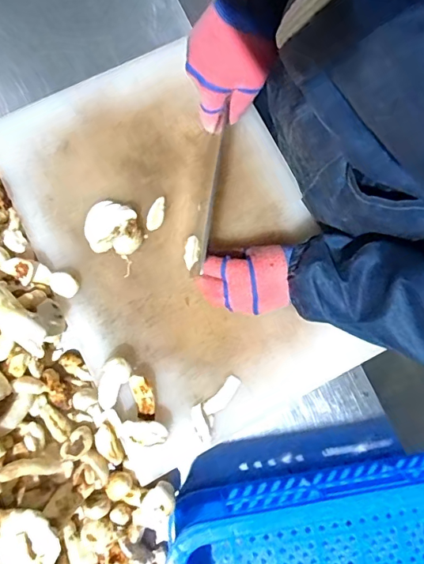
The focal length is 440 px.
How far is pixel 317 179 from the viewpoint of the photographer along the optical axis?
421 millimetres

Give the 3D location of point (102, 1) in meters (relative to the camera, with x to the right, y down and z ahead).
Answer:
(-0.151, -0.386, 0.578)

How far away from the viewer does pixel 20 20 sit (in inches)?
22.05

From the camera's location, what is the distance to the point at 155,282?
0.51 meters

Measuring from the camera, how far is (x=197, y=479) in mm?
511

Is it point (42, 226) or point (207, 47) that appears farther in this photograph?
point (42, 226)

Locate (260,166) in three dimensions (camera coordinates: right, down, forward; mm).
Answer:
(59, -142, 536)

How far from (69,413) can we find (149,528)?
146mm

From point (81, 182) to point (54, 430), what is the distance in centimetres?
28.1

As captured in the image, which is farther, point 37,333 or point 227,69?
point 37,333

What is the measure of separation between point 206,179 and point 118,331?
0.21m

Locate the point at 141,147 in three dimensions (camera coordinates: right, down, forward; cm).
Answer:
(-8.7, -16.6, 53.0)

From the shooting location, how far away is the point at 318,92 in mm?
261

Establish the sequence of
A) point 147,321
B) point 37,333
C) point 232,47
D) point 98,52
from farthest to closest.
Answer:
1. point 98,52
2. point 147,321
3. point 37,333
4. point 232,47

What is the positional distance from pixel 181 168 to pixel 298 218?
15.4cm

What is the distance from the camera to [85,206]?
51.8cm

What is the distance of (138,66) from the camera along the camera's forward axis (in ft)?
1.79

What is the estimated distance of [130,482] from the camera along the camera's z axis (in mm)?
483

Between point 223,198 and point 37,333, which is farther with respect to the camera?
point 223,198

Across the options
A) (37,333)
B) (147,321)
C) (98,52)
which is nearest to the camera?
(37,333)

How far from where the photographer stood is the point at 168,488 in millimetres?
475

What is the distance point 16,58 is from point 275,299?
460mm

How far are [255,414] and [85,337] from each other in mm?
208
